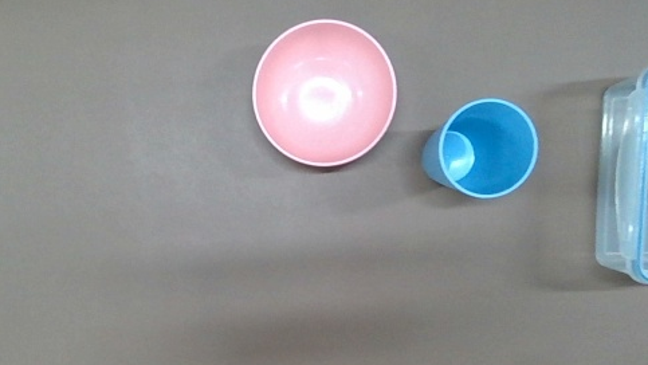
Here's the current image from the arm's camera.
need width of the pink bowl at [324, 81]
I need it in centimeters. -> 14
